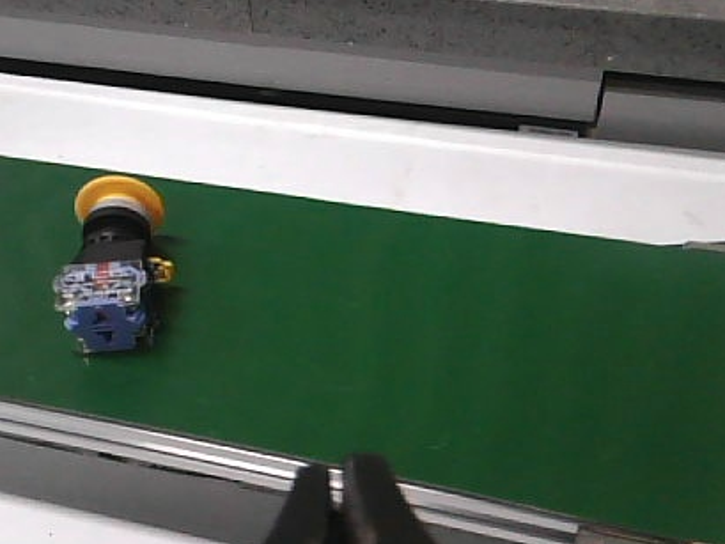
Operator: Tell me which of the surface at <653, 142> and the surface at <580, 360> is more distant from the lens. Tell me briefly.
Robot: The surface at <653, 142> is further.
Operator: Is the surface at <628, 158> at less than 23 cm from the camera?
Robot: no
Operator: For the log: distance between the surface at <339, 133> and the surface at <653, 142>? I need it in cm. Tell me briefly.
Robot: ~20.5 cm
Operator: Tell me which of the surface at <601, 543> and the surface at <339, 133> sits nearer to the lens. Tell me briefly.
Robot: The surface at <601, 543>, by the look of it.
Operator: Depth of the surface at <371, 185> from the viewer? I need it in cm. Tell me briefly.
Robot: Close to 55.5 cm.
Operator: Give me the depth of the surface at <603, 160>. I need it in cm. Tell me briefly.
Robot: It's roughly 56.7 cm from the lens.
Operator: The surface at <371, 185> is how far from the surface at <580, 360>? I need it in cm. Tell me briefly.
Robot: They're about 24.0 cm apart.
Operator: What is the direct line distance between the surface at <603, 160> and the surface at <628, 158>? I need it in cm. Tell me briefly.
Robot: It's about 1.6 cm.
